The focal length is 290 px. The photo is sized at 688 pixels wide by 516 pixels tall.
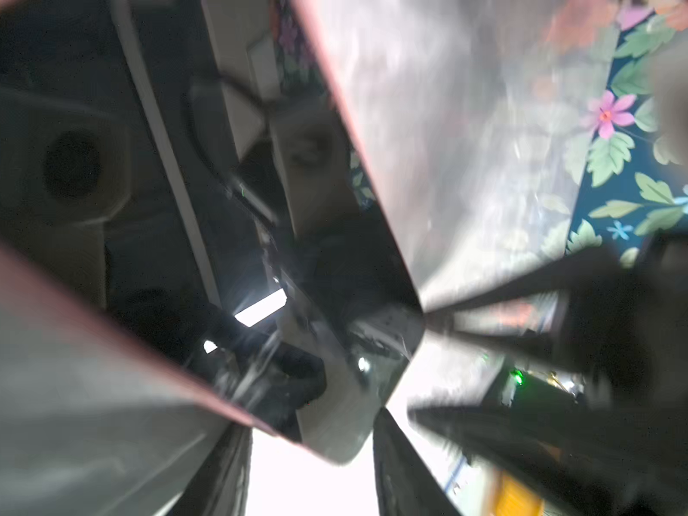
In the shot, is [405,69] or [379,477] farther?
[405,69]

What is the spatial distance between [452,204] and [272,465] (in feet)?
0.476

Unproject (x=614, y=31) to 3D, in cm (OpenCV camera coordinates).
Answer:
(31.2, -24.7, 37.2)

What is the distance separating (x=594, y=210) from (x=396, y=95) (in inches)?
23.50

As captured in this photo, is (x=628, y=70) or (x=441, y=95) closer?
(x=441, y=95)

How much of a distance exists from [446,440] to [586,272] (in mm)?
81

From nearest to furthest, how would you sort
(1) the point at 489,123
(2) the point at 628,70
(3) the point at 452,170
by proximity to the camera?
(3) the point at 452,170, (1) the point at 489,123, (2) the point at 628,70

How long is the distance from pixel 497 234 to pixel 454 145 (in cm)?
11.7

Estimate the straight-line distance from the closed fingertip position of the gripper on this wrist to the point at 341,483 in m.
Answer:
0.083

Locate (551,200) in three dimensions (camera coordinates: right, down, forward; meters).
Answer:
(0.241, -0.063, 0.364)

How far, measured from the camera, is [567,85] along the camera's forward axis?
28.3cm

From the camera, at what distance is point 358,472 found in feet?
0.534

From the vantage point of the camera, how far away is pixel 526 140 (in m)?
0.235

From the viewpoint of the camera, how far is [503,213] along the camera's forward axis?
240mm

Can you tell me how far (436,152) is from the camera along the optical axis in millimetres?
138

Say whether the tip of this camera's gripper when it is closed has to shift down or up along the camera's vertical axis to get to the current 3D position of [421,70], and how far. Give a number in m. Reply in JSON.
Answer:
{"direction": "up", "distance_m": 0.120}

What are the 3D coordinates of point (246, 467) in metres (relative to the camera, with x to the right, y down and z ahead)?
(-0.024, 0.048, 0.067)

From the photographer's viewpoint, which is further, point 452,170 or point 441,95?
point 452,170

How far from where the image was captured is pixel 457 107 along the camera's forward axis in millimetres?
143

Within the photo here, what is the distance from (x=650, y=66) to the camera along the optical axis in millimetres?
447

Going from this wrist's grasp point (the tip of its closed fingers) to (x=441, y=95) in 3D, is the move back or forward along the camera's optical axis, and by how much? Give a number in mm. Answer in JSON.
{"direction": "forward", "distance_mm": 37}

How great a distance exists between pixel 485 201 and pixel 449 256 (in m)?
0.050

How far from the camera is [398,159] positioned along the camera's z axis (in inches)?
4.61

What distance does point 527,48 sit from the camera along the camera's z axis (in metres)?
0.192

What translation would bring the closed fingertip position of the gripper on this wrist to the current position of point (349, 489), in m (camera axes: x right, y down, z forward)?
(0.013, 0.070, 0.067)

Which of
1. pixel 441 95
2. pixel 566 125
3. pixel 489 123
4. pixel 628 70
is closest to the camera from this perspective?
pixel 441 95

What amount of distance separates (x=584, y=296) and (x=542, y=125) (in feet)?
0.638
